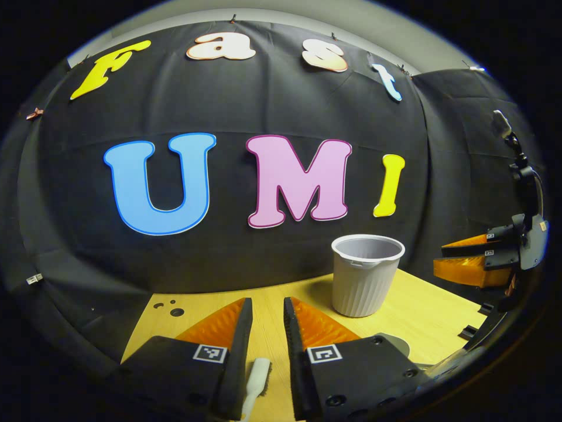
Q: The garbage bin at (365, 281) is how far from the camera? I need it in centimetres.
A: 36.5
Q: how far between the point at (160, 219) and the garbage bin at (365, 281)
I need it in centimetres.
A: 52.8
Q: am i right that the point at (410, 149) is further from camera than the point at (160, 219)
A: yes
Q: Estimate the true distance between the point at (165, 141) and the point at (253, 162). I need it in centimetres.
A: 23.5
